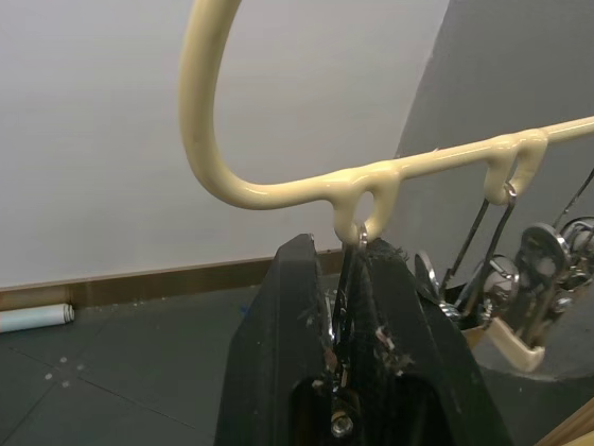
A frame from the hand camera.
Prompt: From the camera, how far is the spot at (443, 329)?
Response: The depth is 6.9 centimetres.

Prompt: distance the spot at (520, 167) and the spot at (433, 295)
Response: approx 5.2 centimetres

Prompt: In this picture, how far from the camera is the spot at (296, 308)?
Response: Its depth is about 7.1 centimetres.

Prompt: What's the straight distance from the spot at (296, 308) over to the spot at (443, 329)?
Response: Straight line: 2.4 centimetres.

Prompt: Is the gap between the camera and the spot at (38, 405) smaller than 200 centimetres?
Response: yes

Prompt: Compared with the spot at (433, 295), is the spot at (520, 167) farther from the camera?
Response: yes

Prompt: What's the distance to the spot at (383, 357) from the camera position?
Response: 6.3 centimetres from the camera.

